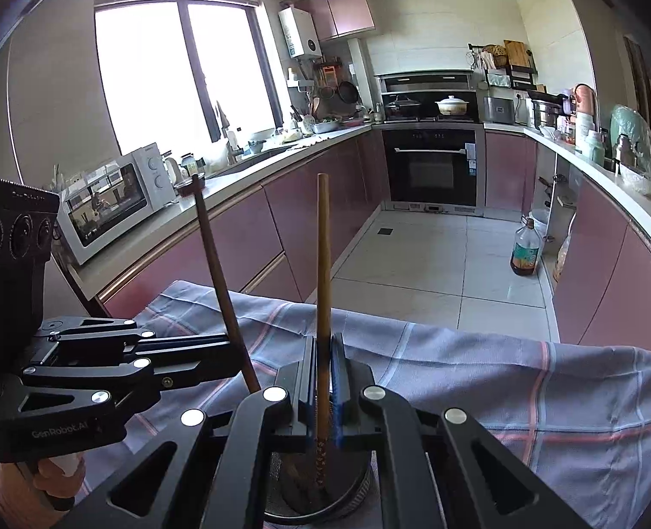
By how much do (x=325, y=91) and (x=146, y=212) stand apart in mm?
2039

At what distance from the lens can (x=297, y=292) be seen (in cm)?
128.0

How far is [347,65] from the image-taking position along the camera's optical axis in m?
2.068

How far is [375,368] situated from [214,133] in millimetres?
1721

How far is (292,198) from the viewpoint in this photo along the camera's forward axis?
117.7cm

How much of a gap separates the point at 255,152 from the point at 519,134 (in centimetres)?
186.6

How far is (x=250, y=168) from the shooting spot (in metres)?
1.040

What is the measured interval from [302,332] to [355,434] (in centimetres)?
25.9

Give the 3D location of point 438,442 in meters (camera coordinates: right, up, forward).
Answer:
(0.035, -0.054, 0.062)

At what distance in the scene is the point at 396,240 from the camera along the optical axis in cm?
186.8

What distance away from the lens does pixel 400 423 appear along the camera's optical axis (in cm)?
6.6

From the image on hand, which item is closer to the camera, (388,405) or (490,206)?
(388,405)

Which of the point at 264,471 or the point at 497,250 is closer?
the point at 264,471

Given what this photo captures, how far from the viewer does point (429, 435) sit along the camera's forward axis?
6.5 centimetres

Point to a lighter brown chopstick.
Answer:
(322, 261)

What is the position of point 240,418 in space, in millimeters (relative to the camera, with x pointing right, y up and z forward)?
(-26, -46, 67)

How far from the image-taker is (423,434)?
6.6 centimetres

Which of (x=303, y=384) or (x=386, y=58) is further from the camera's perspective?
(x=386, y=58)

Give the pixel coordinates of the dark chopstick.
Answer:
[220, 282]
